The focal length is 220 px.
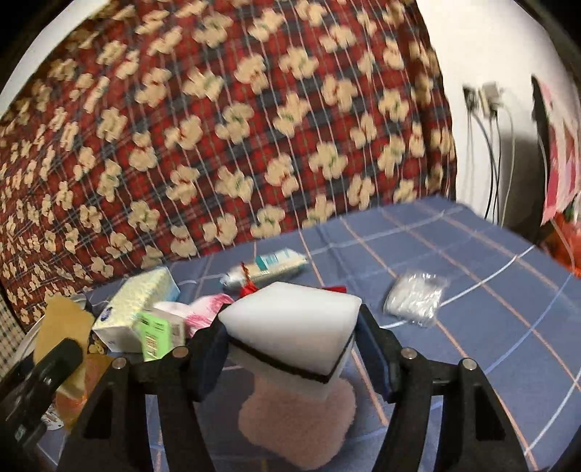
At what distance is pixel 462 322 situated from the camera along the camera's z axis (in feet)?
0.539

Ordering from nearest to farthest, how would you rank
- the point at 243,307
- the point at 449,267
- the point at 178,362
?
the point at 178,362, the point at 243,307, the point at 449,267

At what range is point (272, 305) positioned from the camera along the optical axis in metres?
0.104

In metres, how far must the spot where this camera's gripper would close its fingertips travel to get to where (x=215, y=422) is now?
0.123

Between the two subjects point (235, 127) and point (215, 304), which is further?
point (235, 127)

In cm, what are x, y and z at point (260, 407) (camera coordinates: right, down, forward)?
(-2.1, 10.5, 12.1)

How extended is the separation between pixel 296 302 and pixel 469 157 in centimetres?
66.7

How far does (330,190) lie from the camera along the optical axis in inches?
17.20

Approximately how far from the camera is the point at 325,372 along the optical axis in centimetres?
7.5

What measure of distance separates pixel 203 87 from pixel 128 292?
0.363 m

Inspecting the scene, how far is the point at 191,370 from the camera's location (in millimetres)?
65

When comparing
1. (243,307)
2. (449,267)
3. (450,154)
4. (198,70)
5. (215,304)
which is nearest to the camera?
(243,307)

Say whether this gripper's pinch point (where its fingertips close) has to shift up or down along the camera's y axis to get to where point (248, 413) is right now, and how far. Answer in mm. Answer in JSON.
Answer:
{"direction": "down", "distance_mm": 74}

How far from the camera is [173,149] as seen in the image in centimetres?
33.6

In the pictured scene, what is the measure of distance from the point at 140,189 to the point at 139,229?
0.087 m

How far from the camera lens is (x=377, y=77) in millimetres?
338

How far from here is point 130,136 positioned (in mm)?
295

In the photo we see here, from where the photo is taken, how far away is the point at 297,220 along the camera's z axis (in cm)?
45.7

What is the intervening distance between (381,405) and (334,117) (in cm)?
44.2

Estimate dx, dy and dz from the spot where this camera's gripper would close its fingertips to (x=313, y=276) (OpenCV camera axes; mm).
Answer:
(26, -1, 172)

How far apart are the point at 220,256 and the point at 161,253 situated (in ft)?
0.474

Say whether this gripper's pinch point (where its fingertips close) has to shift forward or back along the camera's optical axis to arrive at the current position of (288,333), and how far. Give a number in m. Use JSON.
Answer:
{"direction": "back", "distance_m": 0.042}

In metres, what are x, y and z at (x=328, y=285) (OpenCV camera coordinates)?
(0.045, 0.044, 0.275)

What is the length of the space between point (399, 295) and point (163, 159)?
430mm

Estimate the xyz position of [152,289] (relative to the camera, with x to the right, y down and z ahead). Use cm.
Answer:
(-19.1, 5.4, 25.7)

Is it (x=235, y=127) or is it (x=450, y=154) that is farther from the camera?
(x=450, y=154)

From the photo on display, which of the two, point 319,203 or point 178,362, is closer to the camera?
point 178,362
